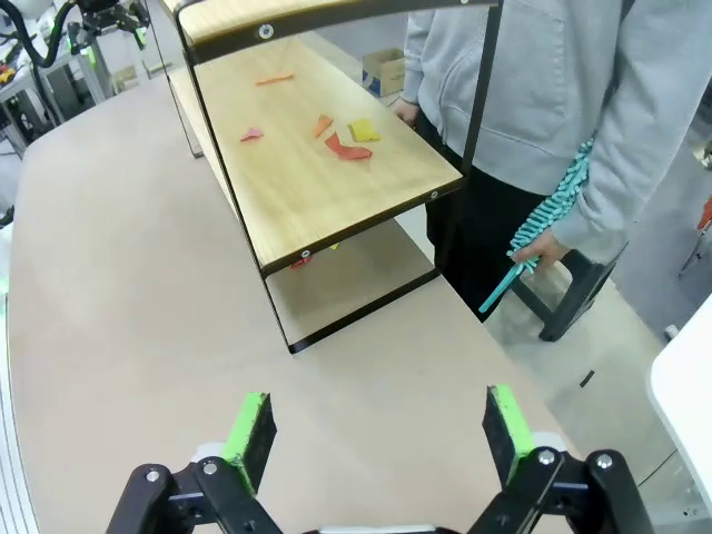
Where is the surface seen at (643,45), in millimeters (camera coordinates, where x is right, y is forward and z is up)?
(325, 297, 253)

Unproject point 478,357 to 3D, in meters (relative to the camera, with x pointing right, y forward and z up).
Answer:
(0.139, 0.400, -0.082)

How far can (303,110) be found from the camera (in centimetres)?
40.4

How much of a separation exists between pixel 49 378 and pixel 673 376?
2.660ft

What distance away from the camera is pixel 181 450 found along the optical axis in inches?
15.09

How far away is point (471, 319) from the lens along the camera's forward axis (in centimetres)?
42.4

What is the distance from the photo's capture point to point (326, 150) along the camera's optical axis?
0.362m

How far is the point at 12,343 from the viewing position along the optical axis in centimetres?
48.6

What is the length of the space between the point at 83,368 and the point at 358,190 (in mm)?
422

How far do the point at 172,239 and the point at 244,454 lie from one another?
50.7cm

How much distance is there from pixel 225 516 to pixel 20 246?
810 millimetres

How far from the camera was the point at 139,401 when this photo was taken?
419 mm

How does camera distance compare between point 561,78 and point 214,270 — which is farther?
point 214,270

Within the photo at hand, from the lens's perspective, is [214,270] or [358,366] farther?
[214,270]

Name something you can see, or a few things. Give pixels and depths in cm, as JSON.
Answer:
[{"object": "desk", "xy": [134, 278], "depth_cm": 52.1}, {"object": "teal duster", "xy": [544, 224], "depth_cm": 56.5}]

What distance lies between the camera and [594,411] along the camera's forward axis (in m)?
1.130

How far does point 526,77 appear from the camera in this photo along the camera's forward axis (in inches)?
16.85

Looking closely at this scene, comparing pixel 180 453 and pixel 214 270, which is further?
pixel 214 270
